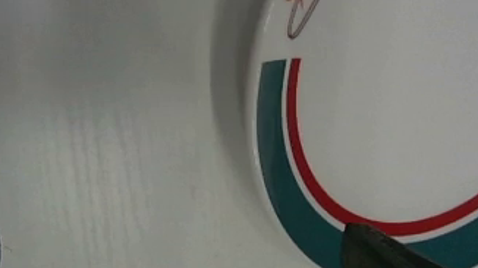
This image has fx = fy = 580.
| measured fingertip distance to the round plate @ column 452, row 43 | 0.16 m |
